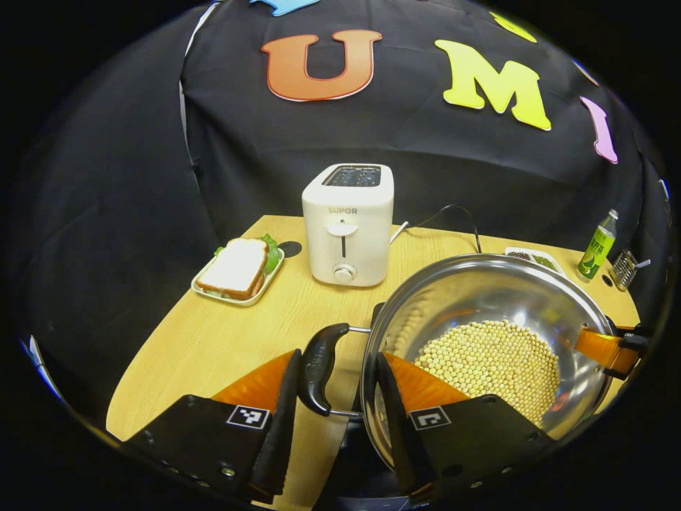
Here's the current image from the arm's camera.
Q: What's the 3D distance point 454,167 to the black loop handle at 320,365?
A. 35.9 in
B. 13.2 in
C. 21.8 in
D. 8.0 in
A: C
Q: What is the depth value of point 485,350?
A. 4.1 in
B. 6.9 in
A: B
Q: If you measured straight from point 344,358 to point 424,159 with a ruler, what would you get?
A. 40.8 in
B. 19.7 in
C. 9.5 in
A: B
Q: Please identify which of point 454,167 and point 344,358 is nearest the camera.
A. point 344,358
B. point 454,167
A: A
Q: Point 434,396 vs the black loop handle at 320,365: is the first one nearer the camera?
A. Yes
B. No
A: A
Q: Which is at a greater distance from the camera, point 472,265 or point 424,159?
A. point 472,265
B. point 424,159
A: B
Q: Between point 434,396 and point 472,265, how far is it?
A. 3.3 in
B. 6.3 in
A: B
